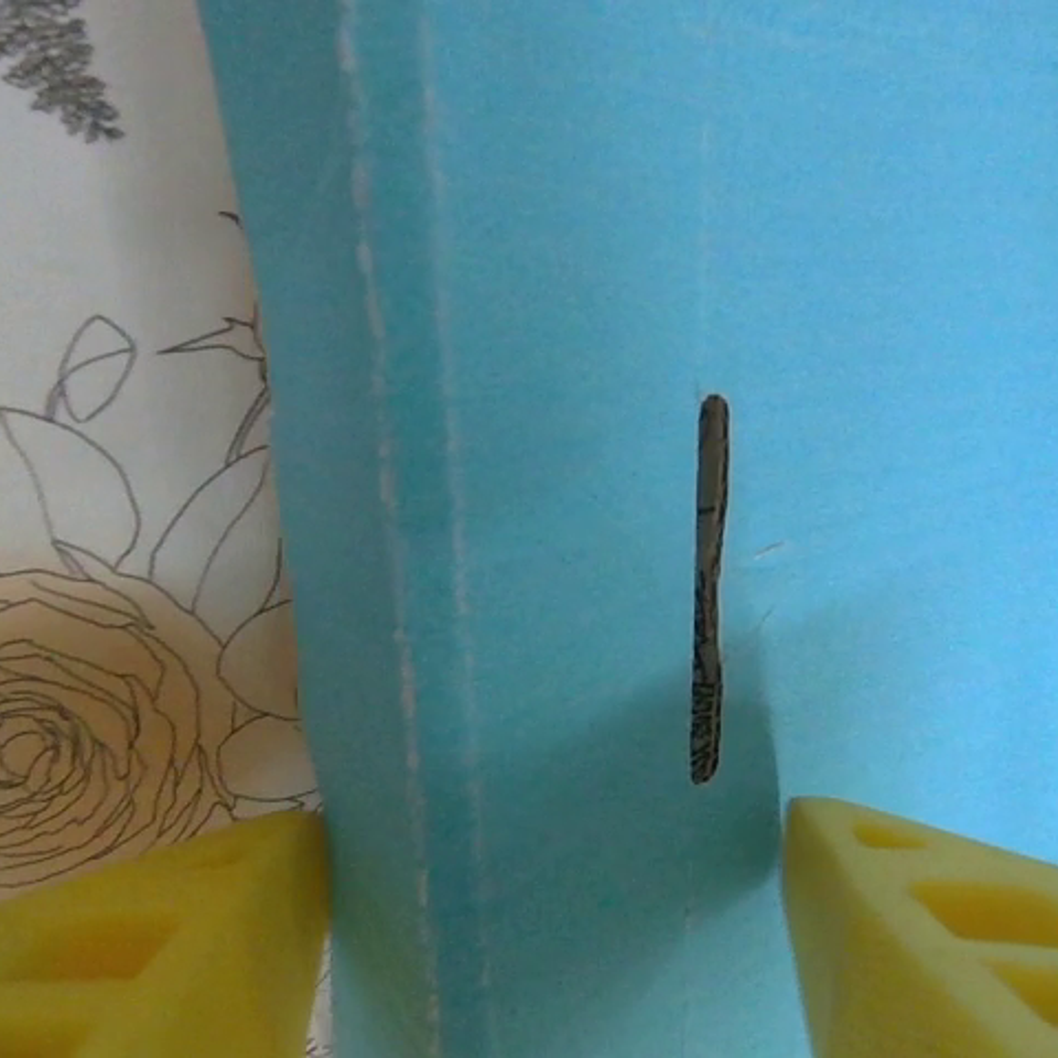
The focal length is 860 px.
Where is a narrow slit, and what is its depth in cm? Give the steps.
Pixel: (706, 732)
Edge pixels: (704, 781), (714, 396)
Size in the image = sqrt((714 - 704)^2 + (781 - 396)^2) = 385 px
True size ≈ 4.2 cm
Depth = focal length * true size / size in the image = 860 * 4.2 / 385 = 9.4 cm
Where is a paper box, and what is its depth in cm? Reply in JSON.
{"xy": [920, 230], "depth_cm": 9.7}
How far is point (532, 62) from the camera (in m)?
0.071
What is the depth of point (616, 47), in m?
0.075
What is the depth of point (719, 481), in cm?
8.9
